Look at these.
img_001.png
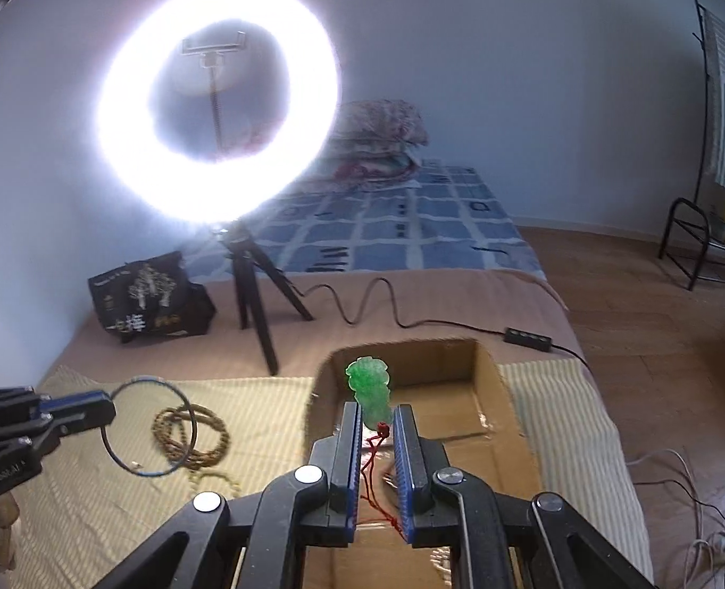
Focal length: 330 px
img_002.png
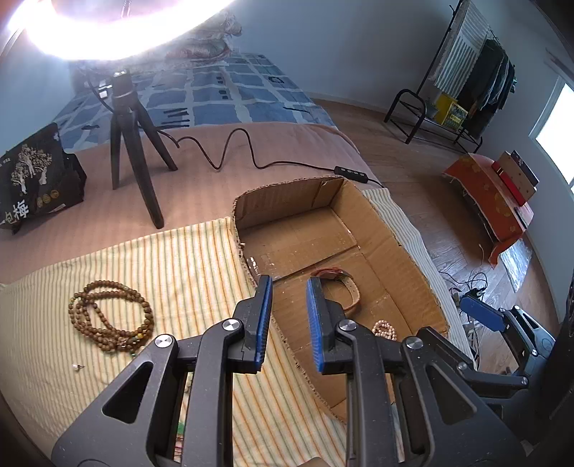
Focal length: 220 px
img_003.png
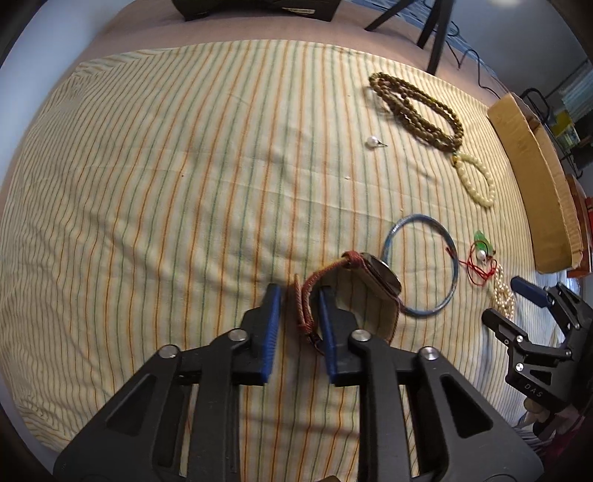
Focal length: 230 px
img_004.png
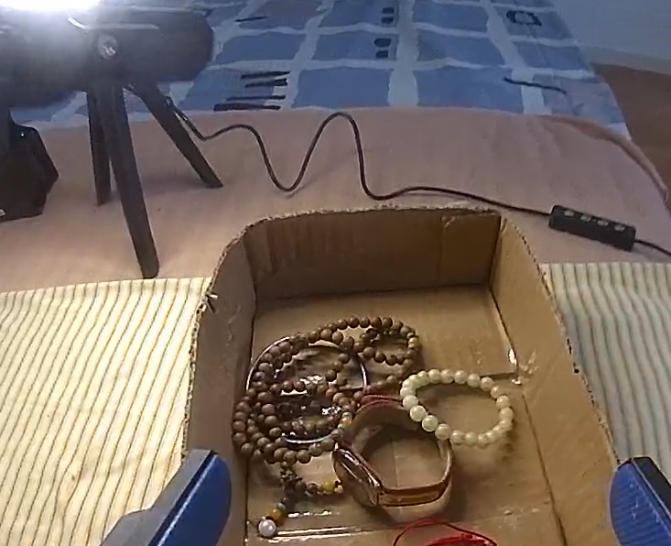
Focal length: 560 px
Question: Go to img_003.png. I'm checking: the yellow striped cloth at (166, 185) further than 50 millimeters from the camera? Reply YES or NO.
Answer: YES

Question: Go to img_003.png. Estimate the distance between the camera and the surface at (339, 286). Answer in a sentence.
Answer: From the lens, the surface at (339, 286) is about 128 millimeters away.

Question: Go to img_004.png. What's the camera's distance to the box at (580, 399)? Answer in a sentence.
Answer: The box at (580, 399) appears at a camera distance of 238 millimeters.

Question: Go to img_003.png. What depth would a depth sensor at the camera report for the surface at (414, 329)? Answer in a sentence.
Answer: The surface at (414, 329) has a depth from the camera of 128 millimeters.

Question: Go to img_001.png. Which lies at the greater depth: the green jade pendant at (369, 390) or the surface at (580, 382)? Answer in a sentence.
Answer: Of the green jade pendant at (369, 390) and the surface at (580, 382), the camera is farther from the surface at (580, 382).

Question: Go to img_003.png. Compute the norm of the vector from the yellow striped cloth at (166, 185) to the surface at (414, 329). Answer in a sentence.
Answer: distance from the yellow striped cloth at (166, 185) to the surface at (414, 329) is roughly 186 millimeters

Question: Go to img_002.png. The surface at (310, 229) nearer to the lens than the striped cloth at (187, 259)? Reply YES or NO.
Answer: NO

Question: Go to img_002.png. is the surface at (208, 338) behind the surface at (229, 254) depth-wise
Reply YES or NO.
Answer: NO

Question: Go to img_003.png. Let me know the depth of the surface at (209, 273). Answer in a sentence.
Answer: The surface at (209, 273) lies at roughly 118 millimeters from the camera.

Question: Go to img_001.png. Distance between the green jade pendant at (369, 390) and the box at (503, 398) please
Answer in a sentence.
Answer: The straight-line distance between the green jade pendant at (369, 390) and the box at (503, 398) is 197 millimeters.

